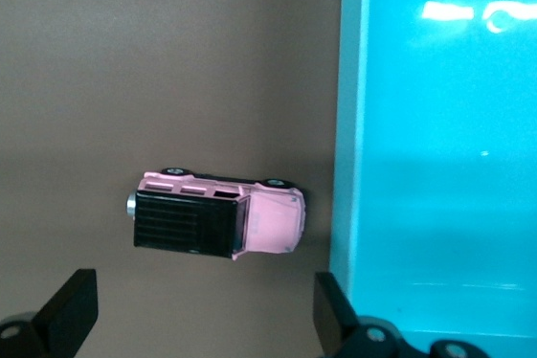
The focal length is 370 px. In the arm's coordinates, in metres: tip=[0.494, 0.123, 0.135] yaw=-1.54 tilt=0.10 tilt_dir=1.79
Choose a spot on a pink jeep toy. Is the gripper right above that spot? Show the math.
Pink jeep toy: pixel (216, 221)
Spot straight below the gripper: (228, 214)
Error right in the image ≈ -0.008 m
Error up in the image ≈ -0.006 m
Image right, in the arm's axes = (cos(yaw), sin(yaw)) = (cos(-1.54), sin(-1.54)) = (0.031, -1.000)
Image up, in the arm's axes = (-sin(yaw), cos(yaw)) = (1.000, 0.031)
Move = error right × image right + error up × image up = -0.008 × (0.031, -1.000) + (-0.006) × (1.000, 0.031) = (-0.006, 0.008) m
Target = tip + move = (0.494, 0.123) + (-0.006, 0.008) = (0.488, 0.131) m
Length of the move = √((-0.006)² + 0.008²) = 0.010 m
Lined up (within 0.02 m)? 0.010 < 0.02, so yes
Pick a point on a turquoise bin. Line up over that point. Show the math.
Turquoise bin: pixel (432, 153)
Spot straight below the gripper: (228, 214)
Error right in the image ≈ 0.152 m
Error up in the image ≈ 0.033 m
Image right, in the arm's axes = (cos(yaw), sin(yaw)) = (cos(-1.54), sin(-1.54)) = (0.031, -1.000)
Image up, in the arm's axes = (-sin(yaw), cos(yaw)) = (1.000, 0.031)
Move = error right × image right + error up × image up = 0.152 × (0.031, -1.000) + 0.033 × (1.000, 0.031) = (0.038, -0.151) m
Target = tip + move = (0.494, 0.123) + (0.038, -0.151) = (0.532, -0.028) m
Length of the move = √(0.038² + (-0.151)²) = 0.156 m
Lined up before moving (within 0.02 m)? 0.156 ≥ 0.02, so no
